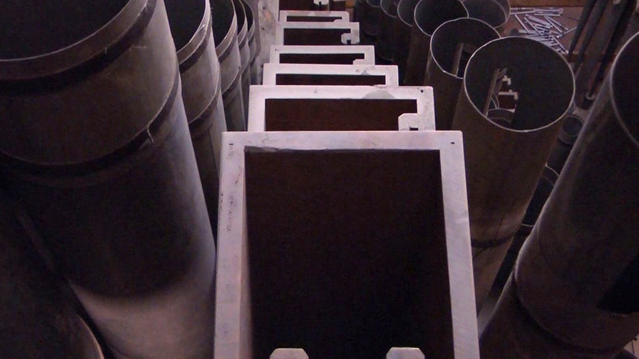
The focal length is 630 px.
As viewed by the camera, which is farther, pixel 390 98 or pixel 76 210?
pixel 390 98

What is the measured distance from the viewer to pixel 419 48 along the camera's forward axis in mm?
3153

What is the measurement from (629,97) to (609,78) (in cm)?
25

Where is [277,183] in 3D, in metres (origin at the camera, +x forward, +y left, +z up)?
(1.59, 0.11, -0.01)

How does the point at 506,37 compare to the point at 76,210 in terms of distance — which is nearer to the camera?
the point at 76,210

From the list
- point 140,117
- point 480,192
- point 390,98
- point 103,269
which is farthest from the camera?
point 480,192

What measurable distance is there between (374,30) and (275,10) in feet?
3.28

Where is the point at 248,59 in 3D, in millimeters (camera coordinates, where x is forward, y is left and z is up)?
(2824, 311, 531)

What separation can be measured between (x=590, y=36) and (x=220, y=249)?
405cm

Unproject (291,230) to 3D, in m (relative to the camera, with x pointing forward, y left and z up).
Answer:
(1.74, 0.08, -0.14)

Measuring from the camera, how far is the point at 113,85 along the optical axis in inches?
42.5

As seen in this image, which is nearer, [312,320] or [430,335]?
[430,335]

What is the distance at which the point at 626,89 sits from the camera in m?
1.38

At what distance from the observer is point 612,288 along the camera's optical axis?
139cm

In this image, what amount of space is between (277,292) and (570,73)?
52.3 inches

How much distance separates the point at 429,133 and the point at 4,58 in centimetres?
96

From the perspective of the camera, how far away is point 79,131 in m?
1.12

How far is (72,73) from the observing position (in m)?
1.01

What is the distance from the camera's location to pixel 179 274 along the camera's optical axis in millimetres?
1643

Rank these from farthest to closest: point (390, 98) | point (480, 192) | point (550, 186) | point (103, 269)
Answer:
point (550, 186), point (480, 192), point (390, 98), point (103, 269)

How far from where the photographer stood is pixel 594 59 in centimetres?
450

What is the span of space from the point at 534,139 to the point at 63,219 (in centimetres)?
140

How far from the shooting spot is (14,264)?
49.8 inches
